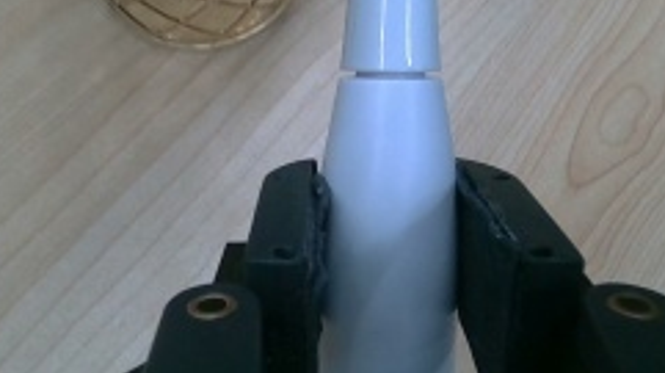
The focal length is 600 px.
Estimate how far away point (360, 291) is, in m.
0.09
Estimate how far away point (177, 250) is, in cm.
18.0
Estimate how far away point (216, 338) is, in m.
0.07
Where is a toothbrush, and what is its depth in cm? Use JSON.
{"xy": [384, 349], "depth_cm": 9.3}
